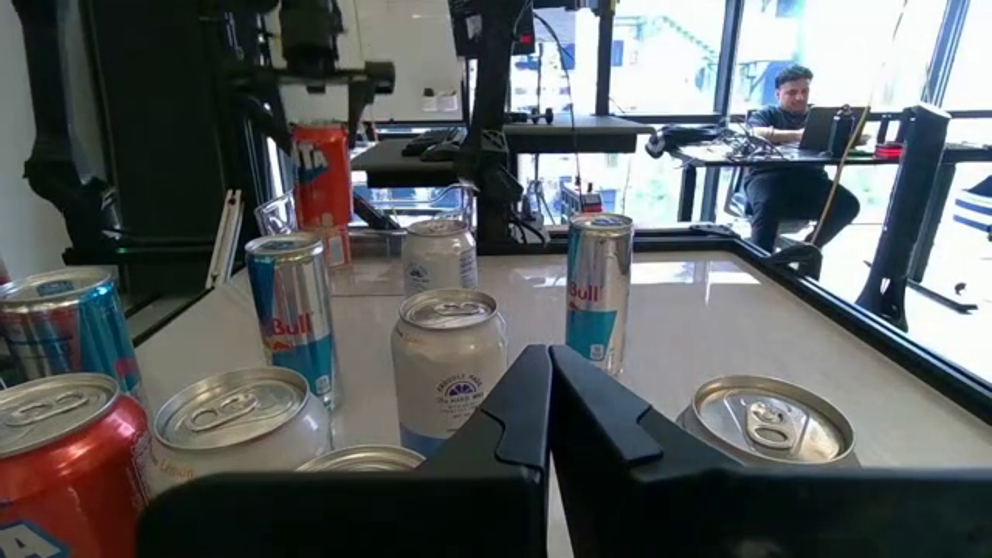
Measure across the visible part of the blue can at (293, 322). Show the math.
Physical span ~ 4.8 cm
Endpoints: (259, 327), (331, 318)
Span in the image = sqrt((331 - 259)**2 + (327 - 318)**2) = 73 px
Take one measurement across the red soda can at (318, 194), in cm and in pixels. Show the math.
Physical span ~ 6.4 cm
Endpoints: (295, 196), (350, 193)
Span in the image = sqrt((350 - 295)**2 + (196 - 193)**2) = 55 px
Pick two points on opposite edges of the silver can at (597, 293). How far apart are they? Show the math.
Physical span ~ 4.9 cm
Endpoints: (567, 291), (627, 295)
Span in the image = sqrt((627 - 567)**2 + (295 - 291)**2) = 60 px
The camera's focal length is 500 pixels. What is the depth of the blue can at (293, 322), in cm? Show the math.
Depth = focal length * physical span / span in the image = 500 * 4.8 / 73 = 32.9 cm
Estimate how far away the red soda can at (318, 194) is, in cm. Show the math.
Depth = focal length * physical span / span in the image = 500 * 6.4 / 55 = 58.2 cm
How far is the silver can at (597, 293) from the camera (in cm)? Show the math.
Depth = focal length * physical span / span in the image = 500 * 4.9 / 60 = 40.8 cm
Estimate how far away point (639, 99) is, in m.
3.209
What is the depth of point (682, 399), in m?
0.397
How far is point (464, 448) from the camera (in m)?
0.063
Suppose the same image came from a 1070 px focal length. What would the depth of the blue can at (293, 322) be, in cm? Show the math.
Depth = focal length * physical span / span in the image = 1070 * 4.8 / 73 = 70.4 cm
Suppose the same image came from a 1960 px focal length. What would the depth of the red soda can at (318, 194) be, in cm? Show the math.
Depth = focal length * physical span / span in the image = 1960 * 6.4 / 55 = 228.1 cm
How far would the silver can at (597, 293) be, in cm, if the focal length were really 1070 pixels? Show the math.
Depth = focal length * physical span / span in the image = 1070 * 4.9 / 60 = 87.4 cm
